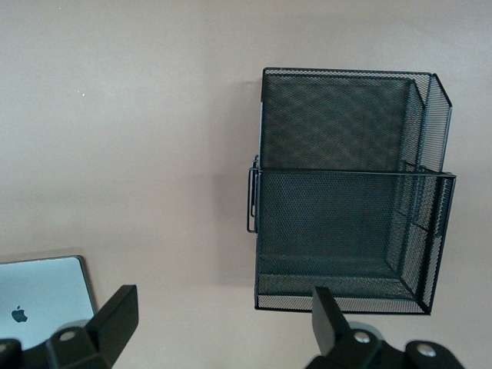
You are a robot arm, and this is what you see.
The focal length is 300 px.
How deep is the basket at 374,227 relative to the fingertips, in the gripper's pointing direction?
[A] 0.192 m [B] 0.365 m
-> [B] 0.365 m
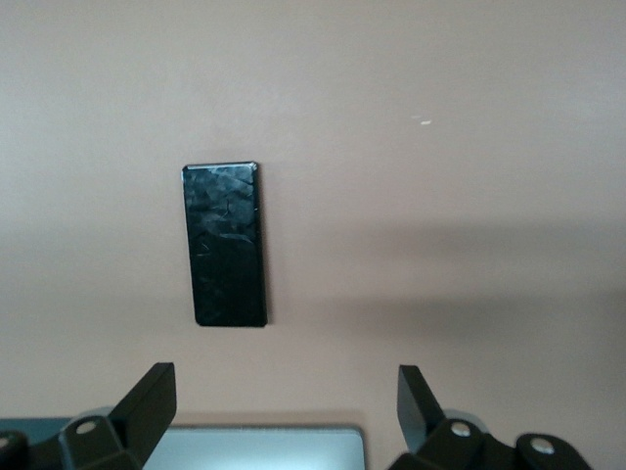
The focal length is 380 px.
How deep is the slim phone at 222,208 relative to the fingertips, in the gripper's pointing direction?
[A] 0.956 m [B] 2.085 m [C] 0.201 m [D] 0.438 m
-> [C] 0.201 m
